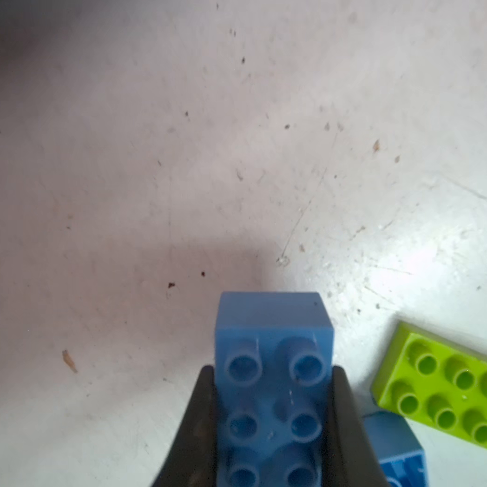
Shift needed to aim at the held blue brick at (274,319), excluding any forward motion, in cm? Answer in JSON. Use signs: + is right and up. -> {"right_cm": 0.4, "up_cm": 2.6}
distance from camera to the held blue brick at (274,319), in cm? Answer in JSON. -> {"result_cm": 8.4}
